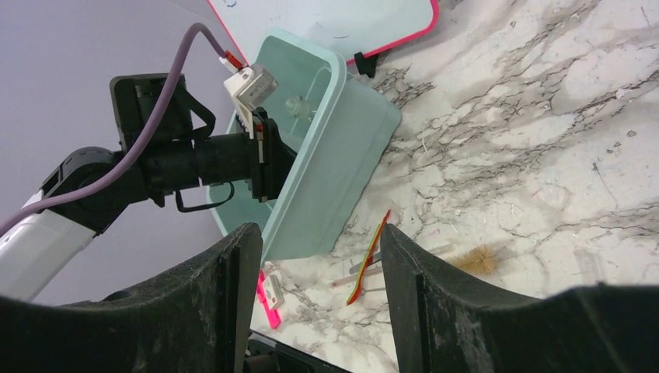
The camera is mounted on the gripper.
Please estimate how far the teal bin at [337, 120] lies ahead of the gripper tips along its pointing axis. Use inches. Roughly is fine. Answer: 9 inches
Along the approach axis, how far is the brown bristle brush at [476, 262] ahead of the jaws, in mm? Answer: 87 millimeters
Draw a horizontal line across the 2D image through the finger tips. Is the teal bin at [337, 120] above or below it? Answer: Above
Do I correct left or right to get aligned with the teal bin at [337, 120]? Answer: Right
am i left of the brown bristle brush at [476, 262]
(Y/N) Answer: Y
